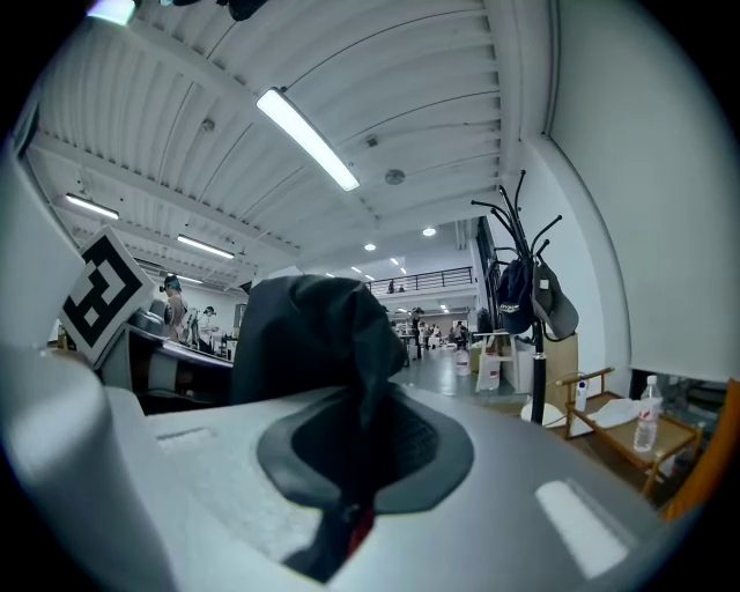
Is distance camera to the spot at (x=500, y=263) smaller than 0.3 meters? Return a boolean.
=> false
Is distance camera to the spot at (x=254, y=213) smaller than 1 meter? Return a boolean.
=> false
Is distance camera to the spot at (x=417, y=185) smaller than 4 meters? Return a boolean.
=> true
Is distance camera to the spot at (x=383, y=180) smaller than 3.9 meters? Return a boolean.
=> true
